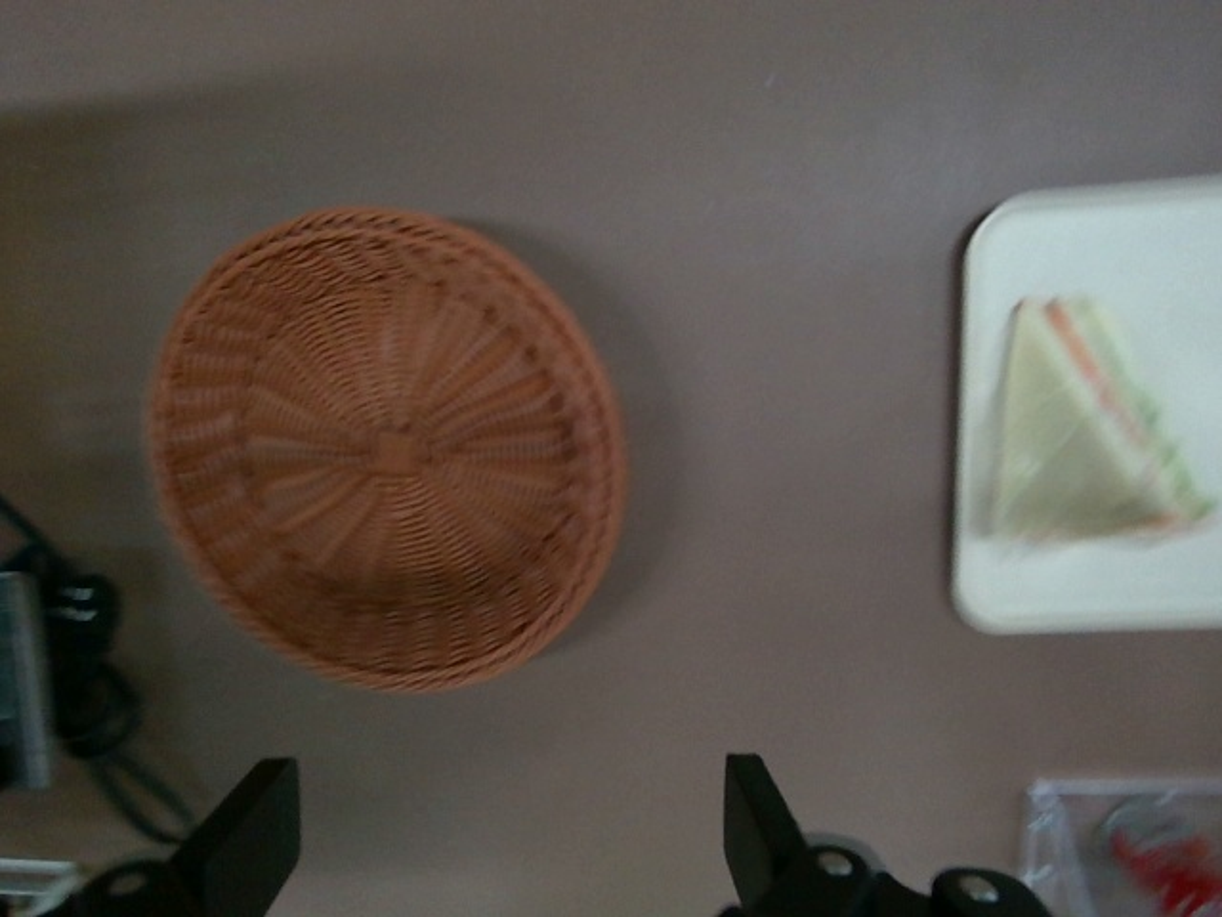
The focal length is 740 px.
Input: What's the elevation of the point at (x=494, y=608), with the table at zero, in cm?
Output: approximately 3.0 cm
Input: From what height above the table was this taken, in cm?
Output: approximately 47.0 cm
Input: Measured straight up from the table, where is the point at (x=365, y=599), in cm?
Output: approximately 1.8 cm
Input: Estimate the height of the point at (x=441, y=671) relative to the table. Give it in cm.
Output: approximately 5.6 cm
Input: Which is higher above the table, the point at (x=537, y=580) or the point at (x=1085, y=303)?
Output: the point at (x=537, y=580)
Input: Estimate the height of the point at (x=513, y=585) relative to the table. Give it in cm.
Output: approximately 2.4 cm
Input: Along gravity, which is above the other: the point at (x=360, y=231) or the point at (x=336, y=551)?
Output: the point at (x=360, y=231)
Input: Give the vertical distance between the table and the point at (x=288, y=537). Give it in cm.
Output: approximately 1.9 cm
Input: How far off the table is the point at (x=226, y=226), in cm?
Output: approximately 0.0 cm
